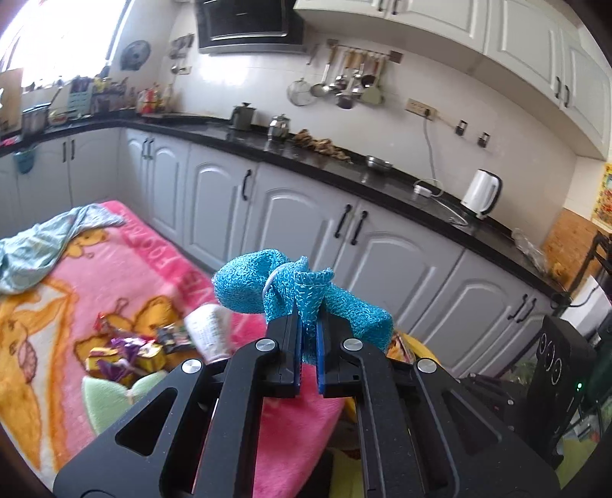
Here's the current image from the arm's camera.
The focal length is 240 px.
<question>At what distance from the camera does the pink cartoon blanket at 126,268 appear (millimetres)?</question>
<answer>The estimated depth of the pink cartoon blanket at 126,268 from the camera is 369 mm.</answer>
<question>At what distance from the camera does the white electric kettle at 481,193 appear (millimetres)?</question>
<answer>The estimated depth of the white electric kettle at 481,193 from the camera is 855 mm.</answer>
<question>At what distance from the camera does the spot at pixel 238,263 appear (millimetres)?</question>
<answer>The estimated depth of the spot at pixel 238,263 from the camera is 143 mm.</answer>
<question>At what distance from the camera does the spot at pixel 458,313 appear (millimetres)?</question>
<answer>The estimated depth of the spot at pixel 458,313 from the camera is 732 mm.</answer>
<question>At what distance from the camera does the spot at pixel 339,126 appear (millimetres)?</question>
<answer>The estimated depth of the spot at pixel 339,126 from the camera is 1185 mm.</answer>
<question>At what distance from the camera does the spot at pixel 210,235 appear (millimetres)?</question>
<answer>The estimated depth of the spot at pixel 210,235 from the camera is 1073 mm.</answer>
